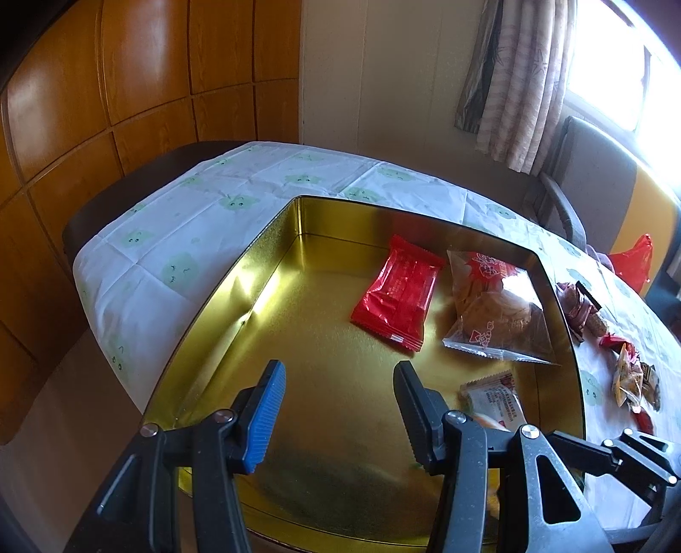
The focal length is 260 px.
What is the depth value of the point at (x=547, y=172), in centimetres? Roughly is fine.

about 77 centimetres

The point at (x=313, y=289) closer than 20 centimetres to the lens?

no

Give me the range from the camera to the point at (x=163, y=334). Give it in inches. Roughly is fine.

about 8 inches

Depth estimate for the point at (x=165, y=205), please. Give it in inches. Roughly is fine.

about 14 inches

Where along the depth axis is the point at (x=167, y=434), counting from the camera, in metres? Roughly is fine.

about 0.06 metres

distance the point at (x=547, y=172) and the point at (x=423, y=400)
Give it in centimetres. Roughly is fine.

about 126 centimetres

